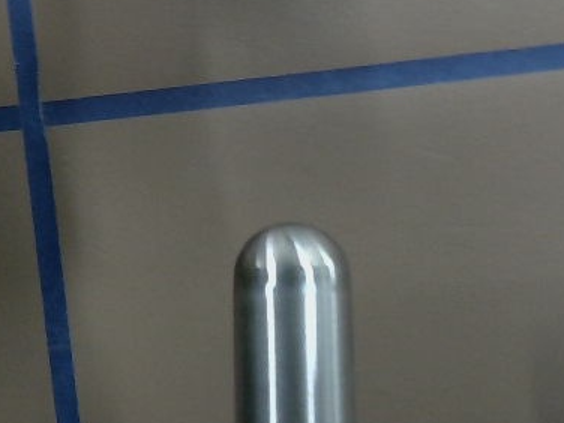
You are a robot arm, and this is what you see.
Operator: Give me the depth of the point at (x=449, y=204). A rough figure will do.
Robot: About 266 mm.
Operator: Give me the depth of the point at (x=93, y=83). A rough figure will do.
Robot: About 267 mm.
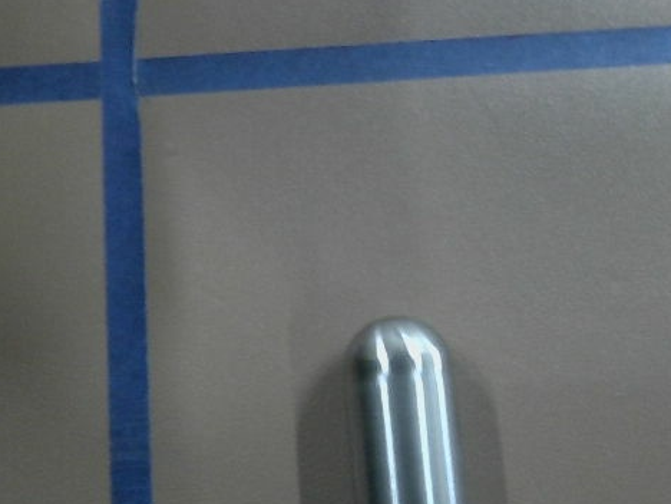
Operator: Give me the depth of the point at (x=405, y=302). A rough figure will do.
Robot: About 160 mm.
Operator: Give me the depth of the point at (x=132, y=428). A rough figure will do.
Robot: About 157 mm.
